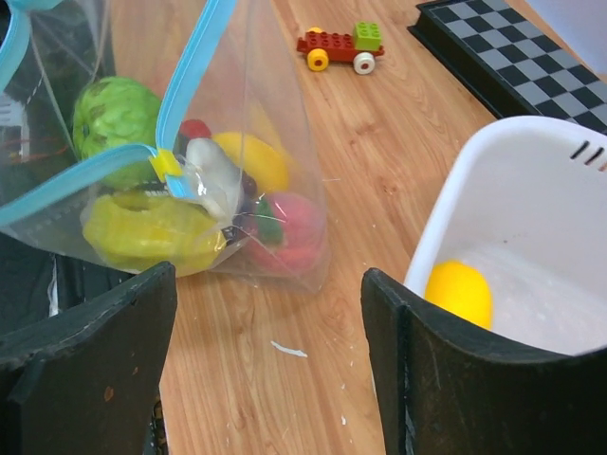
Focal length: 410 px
the point at (x=4, y=437) z-depth	60mm
straight-line distance the point at (x=430, y=176) to the point at (x=452, y=248)	97mm
closer to camera (the point at (x=430, y=176) vs the point at (x=132, y=356))	the point at (x=132, y=356)
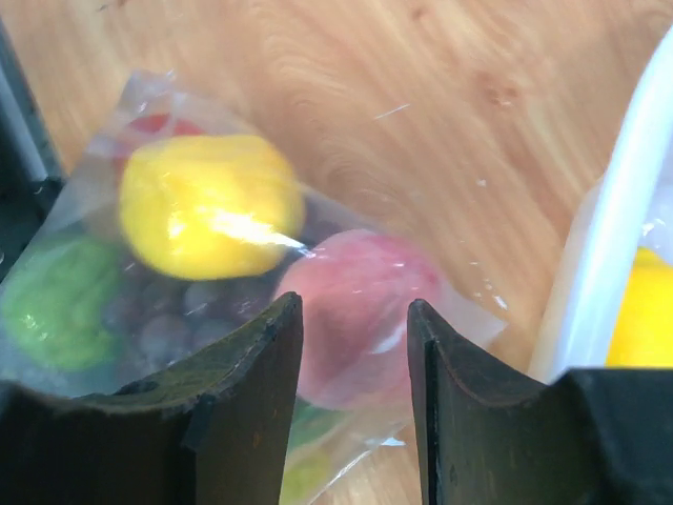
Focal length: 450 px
the point at (x=297, y=35) z-depth	294mm
straight-line distance the point at (x=297, y=35) to the point at (x=569, y=241)	213mm
closer to camera (the point at (x=49, y=28) vs the point at (x=569, y=241))	the point at (x=569, y=241)
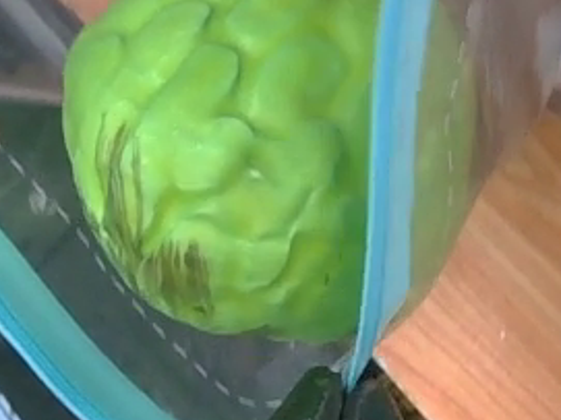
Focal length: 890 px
the point at (x=398, y=274) z-depth	134mm
straight-line distance the point at (x=528, y=189) to the point at (x=334, y=381)	172mm
closer to camera (the point at (x=135, y=170) vs the point at (x=528, y=189))	the point at (x=135, y=170)
